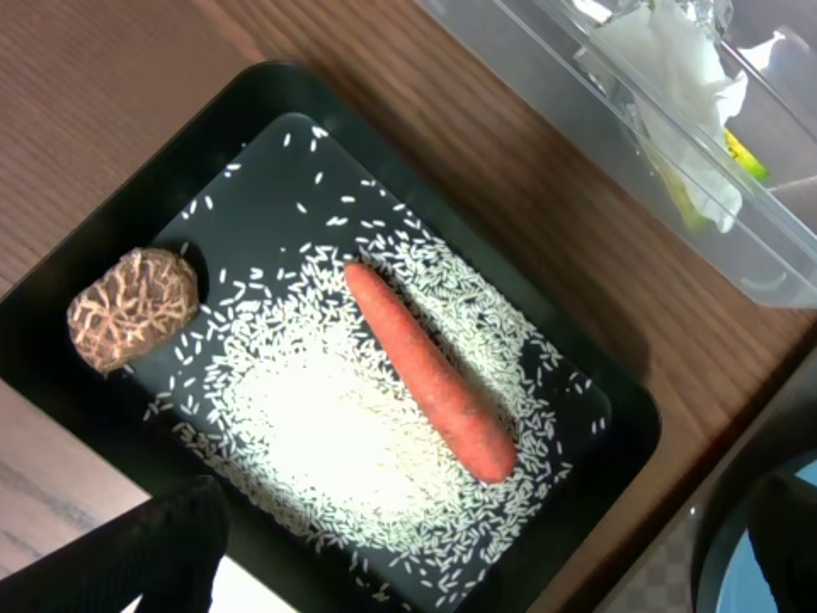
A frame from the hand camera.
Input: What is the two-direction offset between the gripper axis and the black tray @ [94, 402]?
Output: 7.4 in to the left; 3.3 in down.
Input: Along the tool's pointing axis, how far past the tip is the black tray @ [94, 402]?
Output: Approximately 5.7 in.
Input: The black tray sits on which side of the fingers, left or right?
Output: Left.
